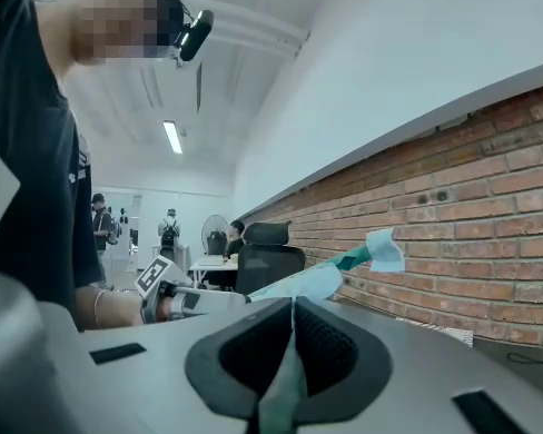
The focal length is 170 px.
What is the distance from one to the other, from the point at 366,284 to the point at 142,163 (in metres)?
5.318

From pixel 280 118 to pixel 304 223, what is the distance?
106.3 centimetres

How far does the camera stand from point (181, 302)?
19.0cm

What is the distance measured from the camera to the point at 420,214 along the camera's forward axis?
454 mm

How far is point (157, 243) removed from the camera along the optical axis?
12.924ft

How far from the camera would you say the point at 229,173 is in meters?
4.546

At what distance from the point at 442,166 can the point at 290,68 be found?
68.79 inches

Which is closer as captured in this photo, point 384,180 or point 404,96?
point 404,96

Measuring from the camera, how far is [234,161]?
4.576 m

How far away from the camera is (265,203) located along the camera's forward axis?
188.5 centimetres

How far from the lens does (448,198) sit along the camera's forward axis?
355 millimetres

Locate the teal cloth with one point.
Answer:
(296,286)

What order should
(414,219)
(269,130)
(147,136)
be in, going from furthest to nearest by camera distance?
(147,136) → (269,130) → (414,219)

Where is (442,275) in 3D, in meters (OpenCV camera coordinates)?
(0.536, 0.194, 0.358)

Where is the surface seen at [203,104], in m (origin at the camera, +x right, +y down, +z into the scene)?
(-1.237, -1.931, 2.542)

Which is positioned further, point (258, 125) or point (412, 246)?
point (258, 125)

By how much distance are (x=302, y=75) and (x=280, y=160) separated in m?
0.763

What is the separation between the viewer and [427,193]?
42.6 centimetres
